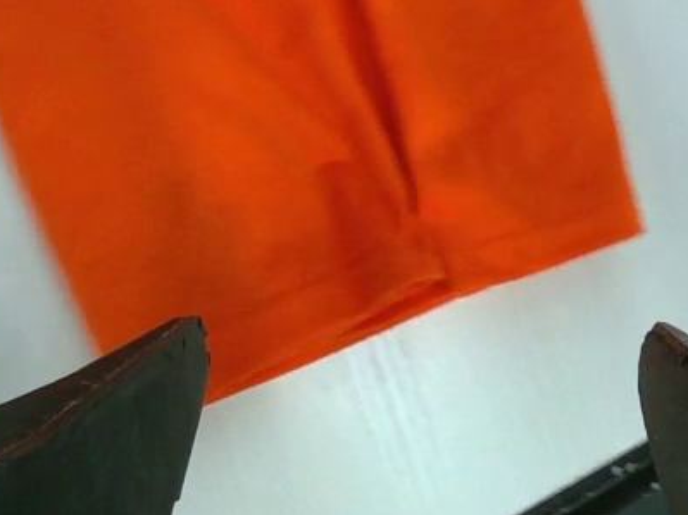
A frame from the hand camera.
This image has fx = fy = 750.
1. depth of the spot at pixel (x=256, y=114)
In cm, please.
24.9 cm
2. Say how far the spot at pixel (x=675, y=281) is from the spot at pixel (x=238, y=30). In cm, please.
21.1 cm
3. Looking from the camera, how much further away is the spot at pixel (x=675, y=281) than the spot at pixel (x=238, y=30) (cm)?
6.9 cm
4. I'm wondering how far the spot at pixel (x=556, y=117) is from the spot at pixel (x=118, y=33). In cm, please.
16.5 cm
